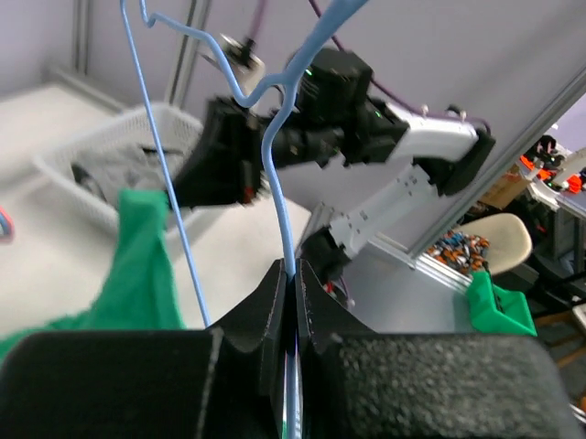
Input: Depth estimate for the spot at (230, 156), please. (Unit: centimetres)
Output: That's 35.4 cm.
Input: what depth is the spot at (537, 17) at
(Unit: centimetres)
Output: Roughly 61.6 cm from the viewpoint.
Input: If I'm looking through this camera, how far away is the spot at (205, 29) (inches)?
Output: Depth: 29.1 in.
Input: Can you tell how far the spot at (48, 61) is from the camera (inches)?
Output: That's 33.5 in.
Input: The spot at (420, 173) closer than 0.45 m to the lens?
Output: Nope.
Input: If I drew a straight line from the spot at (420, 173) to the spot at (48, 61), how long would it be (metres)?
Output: The distance is about 0.895 m.
